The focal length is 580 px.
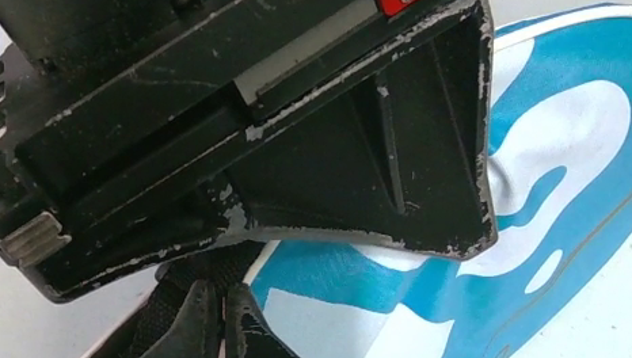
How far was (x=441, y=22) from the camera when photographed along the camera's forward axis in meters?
0.11

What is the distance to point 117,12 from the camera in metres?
0.09

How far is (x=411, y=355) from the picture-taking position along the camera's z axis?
20.7 cm

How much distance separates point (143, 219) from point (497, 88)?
95 mm

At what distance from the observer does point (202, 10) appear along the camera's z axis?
9.1cm

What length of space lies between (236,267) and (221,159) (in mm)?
49

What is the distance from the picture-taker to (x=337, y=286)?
17.1cm

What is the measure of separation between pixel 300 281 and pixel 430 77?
66mm

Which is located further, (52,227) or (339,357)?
(339,357)

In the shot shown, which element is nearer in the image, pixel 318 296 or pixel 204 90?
pixel 204 90

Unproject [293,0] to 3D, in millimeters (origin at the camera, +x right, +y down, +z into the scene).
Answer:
(-4, -28, 93)

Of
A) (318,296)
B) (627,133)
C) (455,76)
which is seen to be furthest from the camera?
(627,133)

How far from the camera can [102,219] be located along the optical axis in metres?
0.10

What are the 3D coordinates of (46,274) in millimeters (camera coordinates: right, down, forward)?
(-48, 17, 98)

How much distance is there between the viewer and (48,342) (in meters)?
0.51

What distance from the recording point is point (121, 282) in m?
0.47

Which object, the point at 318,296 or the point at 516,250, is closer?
the point at 318,296

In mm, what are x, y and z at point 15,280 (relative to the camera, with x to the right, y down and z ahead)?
(-298, 100, 536)

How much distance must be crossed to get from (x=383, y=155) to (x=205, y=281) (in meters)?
0.05

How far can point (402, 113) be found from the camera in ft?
0.42

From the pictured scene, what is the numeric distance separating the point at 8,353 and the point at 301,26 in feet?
1.87

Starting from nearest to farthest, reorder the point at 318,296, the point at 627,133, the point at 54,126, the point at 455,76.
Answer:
the point at 54,126 < the point at 455,76 < the point at 318,296 < the point at 627,133

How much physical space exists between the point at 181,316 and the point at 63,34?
0.186 ft
